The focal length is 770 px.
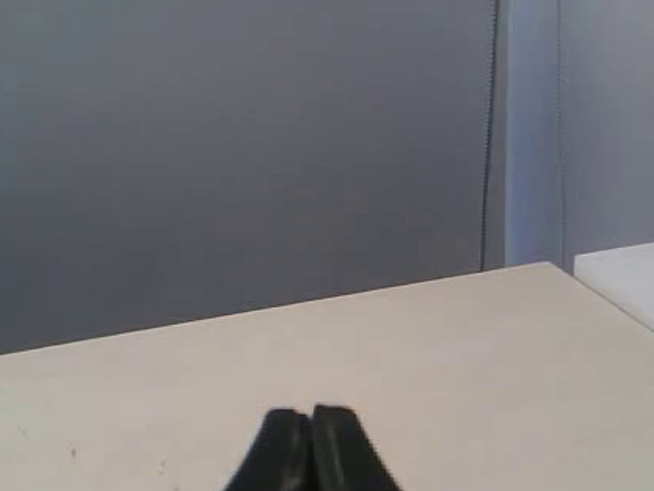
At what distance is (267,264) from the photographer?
3.136ft

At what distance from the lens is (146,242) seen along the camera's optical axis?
2.937 feet

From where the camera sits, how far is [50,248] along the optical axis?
86.0cm

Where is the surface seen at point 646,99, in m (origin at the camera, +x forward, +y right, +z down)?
(0.855, 0.348, -0.159)

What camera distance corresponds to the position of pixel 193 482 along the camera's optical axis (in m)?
0.46

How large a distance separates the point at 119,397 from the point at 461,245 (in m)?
0.60

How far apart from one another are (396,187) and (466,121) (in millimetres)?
125

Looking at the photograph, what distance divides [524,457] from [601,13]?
23.39 inches

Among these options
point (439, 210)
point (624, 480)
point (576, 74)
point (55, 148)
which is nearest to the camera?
point (624, 480)

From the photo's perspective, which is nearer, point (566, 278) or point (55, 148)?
point (566, 278)

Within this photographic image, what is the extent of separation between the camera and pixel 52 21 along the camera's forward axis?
0.79 meters

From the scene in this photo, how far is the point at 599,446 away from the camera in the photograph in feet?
1.51

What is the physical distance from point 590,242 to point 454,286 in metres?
0.38

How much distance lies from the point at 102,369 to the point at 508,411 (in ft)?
1.00

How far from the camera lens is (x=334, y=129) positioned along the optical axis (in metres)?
0.94

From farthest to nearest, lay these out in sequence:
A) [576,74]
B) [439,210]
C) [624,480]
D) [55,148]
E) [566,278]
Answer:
[439,210]
[576,74]
[55,148]
[566,278]
[624,480]

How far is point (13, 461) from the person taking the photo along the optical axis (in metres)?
0.50

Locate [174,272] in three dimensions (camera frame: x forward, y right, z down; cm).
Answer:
(91.8, -18.1, 3.2)

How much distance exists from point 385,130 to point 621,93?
272 millimetres

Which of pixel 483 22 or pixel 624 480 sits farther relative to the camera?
pixel 483 22

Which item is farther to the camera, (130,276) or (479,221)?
(479,221)

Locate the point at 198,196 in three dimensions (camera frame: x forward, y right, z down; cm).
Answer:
(90.0, -15.0, -5.7)

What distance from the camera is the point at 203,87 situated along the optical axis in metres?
0.86
